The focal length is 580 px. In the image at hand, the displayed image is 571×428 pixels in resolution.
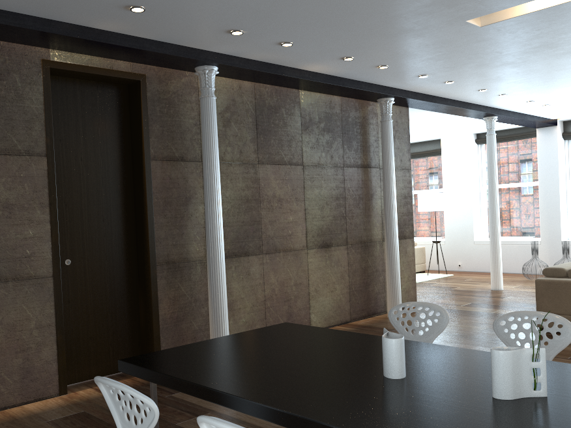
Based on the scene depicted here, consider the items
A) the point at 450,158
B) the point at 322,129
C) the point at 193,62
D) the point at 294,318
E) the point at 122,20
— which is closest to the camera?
the point at 122,20

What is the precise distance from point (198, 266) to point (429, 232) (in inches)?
354

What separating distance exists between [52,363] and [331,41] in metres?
3.73

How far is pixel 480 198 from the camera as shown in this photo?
42.0 feet

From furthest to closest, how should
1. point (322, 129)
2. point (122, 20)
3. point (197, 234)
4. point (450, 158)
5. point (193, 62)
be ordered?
point (450, 158)
point (322, 129)
point (197, 234)
point (193, 62)
point (122, 20)

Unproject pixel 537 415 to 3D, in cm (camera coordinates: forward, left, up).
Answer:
(189, -82, -66)

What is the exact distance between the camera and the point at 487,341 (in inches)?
240

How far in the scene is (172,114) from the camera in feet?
18.5

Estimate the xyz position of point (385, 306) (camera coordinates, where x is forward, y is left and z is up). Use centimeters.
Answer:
(798, -138, -128)

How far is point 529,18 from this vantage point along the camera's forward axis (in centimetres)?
503

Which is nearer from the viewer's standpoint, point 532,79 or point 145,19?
point 145,19

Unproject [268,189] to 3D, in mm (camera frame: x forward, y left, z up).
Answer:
(6503, 195, 278)

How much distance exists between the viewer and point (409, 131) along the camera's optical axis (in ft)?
27.9

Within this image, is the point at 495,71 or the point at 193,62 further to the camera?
the point at 495,71

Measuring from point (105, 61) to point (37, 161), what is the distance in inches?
44.3

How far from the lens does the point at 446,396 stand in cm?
212

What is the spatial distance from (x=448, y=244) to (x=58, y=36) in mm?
10297

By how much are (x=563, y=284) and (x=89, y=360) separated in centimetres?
490

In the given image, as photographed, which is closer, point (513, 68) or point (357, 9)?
point (357, 9)

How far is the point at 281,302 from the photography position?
658 cm

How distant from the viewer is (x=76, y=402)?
180 inches

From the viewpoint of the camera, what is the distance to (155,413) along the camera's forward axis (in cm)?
205

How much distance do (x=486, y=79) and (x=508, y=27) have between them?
86.5 inches
